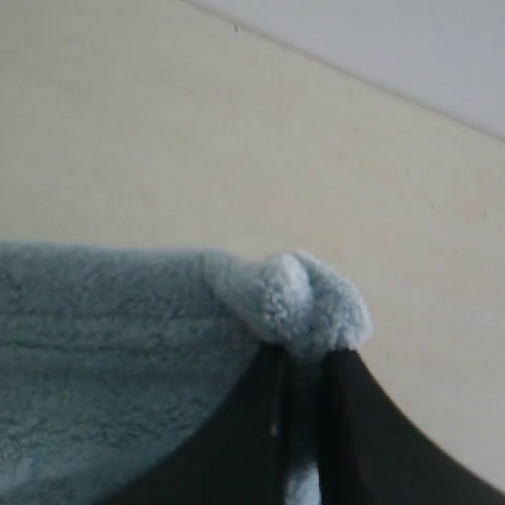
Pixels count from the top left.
the light-blue fluffy towel @ 110,349 in-plane TCP correction: Left by 0.042 m and up by 0.008 m.
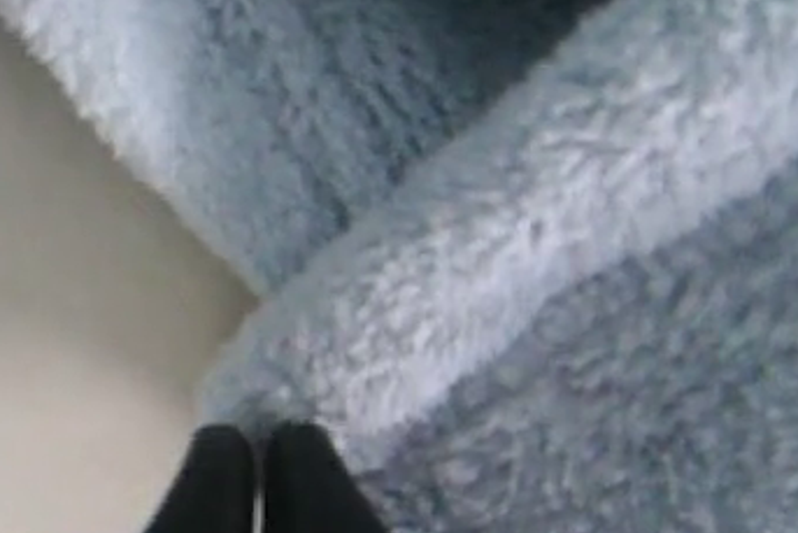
the light-blue fluffy towel @ 559,36 in-plane TCP correction: Right by 0.030 m and up by 0.047 m.
